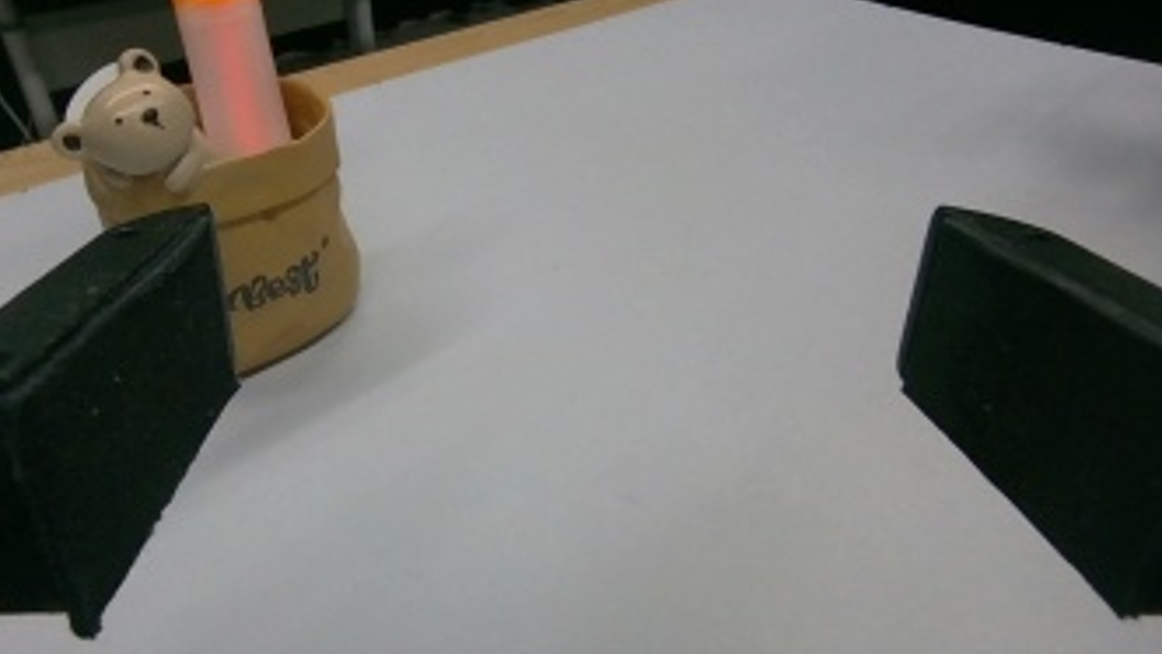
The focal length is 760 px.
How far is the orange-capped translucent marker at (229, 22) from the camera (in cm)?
23.7
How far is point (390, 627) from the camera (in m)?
0.183
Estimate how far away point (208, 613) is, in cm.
18.6
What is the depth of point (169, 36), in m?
1.658
